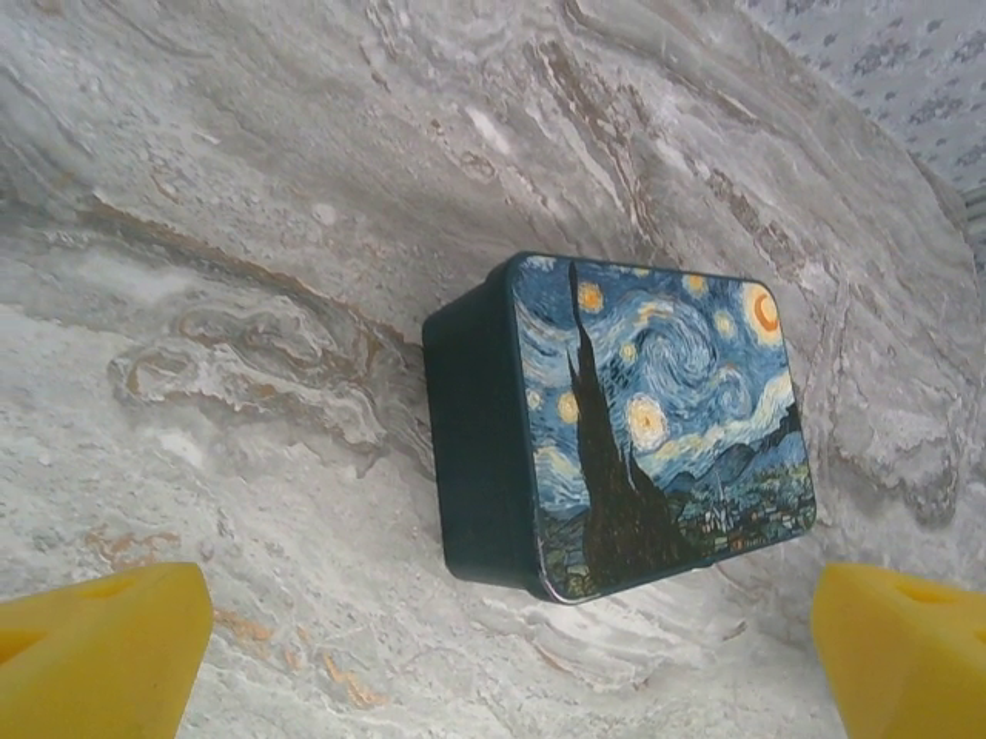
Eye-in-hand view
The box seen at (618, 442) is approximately 13 cm in width.
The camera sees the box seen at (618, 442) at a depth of 23 cm.
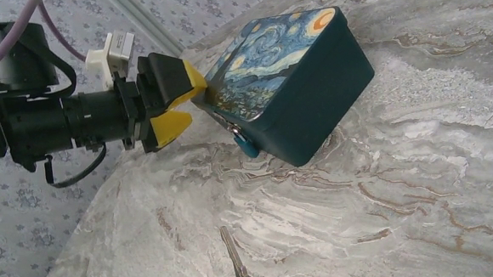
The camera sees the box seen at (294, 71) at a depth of 28 cm.
